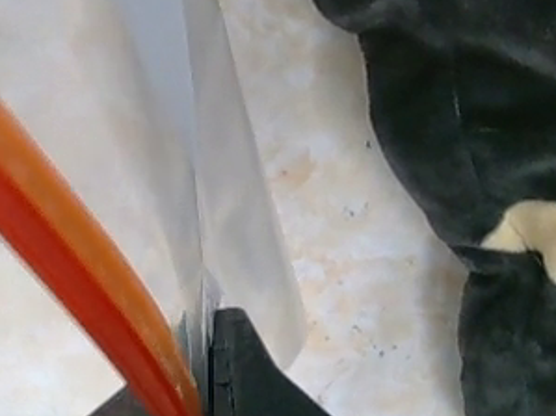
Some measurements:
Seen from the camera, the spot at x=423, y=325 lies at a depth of 38.5cm.
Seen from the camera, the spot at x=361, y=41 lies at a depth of 31.1cm.
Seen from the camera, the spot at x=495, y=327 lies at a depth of 33.3cm.
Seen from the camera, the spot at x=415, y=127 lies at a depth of 29.6cm.
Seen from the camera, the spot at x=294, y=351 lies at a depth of 36.8cm.
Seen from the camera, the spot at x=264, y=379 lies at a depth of 10.0cm.
